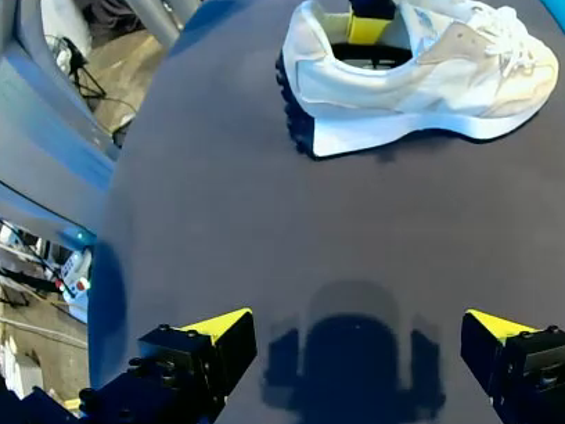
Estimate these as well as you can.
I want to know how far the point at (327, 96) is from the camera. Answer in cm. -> 19.1 cm
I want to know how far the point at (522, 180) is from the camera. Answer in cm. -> 19.6 cm
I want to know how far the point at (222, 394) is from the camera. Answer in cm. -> 8.2 cm
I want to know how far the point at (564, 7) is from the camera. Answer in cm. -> 21.4 cm
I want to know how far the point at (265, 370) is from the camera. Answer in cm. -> 20.4 cm
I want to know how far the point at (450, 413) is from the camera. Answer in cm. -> 15.5 cm
